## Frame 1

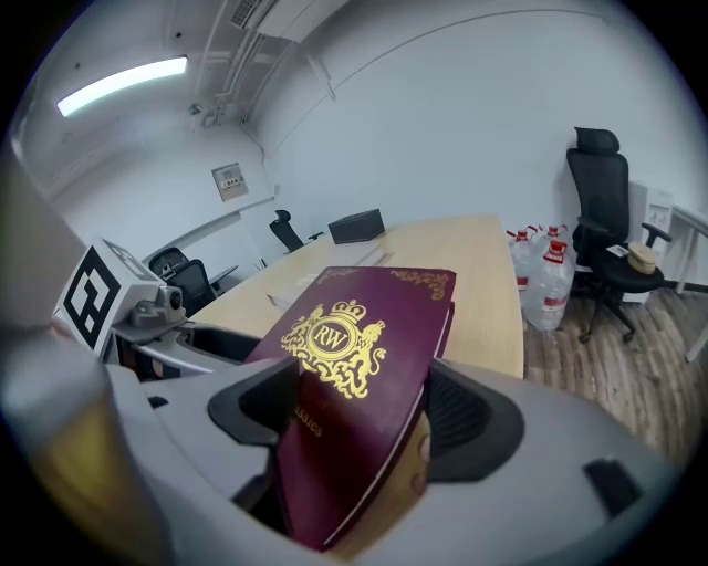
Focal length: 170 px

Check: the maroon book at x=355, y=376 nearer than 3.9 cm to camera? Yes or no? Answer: No
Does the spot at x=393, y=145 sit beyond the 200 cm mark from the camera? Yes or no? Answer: No
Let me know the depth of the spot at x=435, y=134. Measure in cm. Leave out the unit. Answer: 98.0
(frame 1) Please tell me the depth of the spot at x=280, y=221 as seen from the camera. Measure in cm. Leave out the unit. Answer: 194.8
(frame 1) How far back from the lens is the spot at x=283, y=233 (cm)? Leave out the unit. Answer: 198.0
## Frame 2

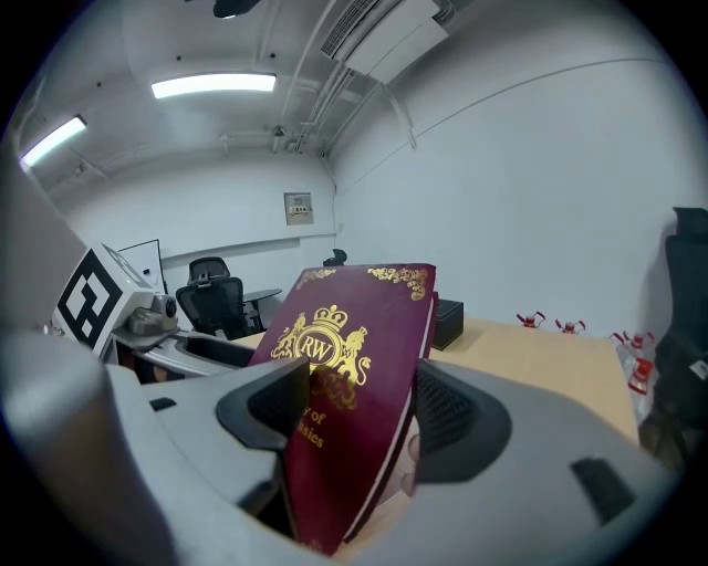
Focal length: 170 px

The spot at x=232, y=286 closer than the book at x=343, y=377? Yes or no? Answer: No
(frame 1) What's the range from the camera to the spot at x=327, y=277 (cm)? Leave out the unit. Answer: 13.9
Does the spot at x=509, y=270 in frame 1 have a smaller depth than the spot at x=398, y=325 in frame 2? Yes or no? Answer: No
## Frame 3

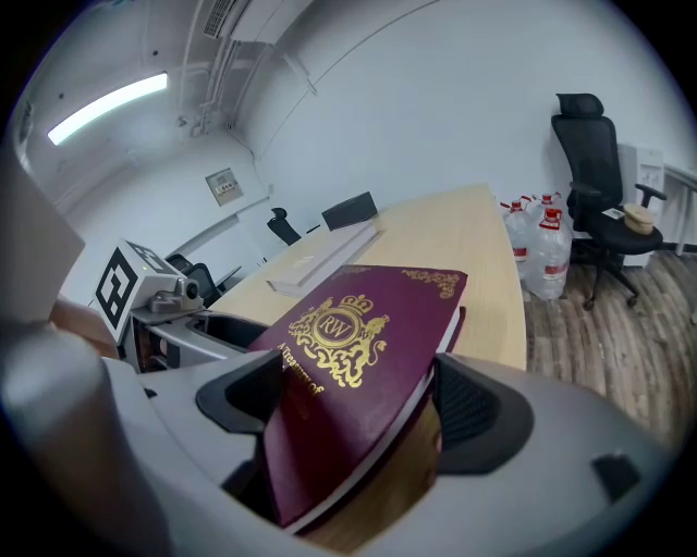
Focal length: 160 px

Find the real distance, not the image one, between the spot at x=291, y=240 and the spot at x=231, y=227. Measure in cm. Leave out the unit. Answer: 120.8
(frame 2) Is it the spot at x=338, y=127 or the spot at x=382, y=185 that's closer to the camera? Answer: spot at x=382, y=185
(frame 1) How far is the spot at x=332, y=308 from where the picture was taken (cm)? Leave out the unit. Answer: 11.6
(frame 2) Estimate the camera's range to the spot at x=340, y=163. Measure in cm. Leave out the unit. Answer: 248.6
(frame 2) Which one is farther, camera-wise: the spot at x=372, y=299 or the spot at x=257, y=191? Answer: spot at x=257, y=191
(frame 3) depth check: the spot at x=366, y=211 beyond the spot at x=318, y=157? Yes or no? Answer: No
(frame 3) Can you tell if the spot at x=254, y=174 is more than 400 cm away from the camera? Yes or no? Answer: No
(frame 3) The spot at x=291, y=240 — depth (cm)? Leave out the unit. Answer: 208.7
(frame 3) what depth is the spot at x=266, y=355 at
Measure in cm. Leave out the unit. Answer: 7.0
